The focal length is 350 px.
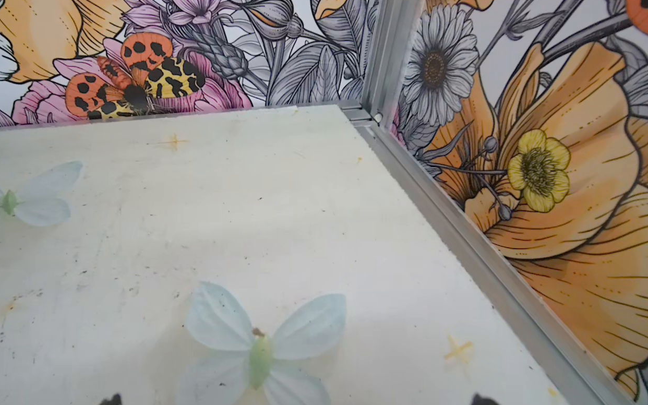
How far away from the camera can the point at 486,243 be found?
0.370 meters

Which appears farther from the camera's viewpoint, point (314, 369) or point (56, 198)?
point (56, 198)

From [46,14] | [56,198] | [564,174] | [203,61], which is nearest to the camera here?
[56,198]

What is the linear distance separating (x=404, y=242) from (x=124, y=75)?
347 mm

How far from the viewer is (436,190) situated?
0.403 metres

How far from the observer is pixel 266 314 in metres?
0.224

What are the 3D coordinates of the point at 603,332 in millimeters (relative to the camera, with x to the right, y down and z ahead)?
(214, 94, 285)

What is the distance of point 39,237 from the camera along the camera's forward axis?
243 millimetres

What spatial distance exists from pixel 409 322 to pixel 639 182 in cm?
17.8

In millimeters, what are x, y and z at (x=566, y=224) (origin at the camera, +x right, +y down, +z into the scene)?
(196, 18, 304)

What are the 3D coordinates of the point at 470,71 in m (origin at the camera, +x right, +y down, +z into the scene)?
(0.146, -0.123, 0.377)

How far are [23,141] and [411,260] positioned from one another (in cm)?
37.7

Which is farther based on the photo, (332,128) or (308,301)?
(332,128)

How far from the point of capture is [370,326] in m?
0.230

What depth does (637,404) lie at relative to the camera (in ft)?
0.880

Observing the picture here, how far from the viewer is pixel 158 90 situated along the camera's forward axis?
41.0cm

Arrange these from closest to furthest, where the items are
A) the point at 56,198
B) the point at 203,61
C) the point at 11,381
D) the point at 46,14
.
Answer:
the point at 11,381 < the point at 56,198 < the point at 46,14 < the point at 203,61

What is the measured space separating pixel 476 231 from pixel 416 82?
0.190m

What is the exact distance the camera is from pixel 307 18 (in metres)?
0.427

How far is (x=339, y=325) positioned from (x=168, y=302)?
0.371ft

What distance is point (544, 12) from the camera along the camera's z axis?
30.3cm

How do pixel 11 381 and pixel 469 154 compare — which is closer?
pixel 11 381

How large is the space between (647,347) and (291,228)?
263mm
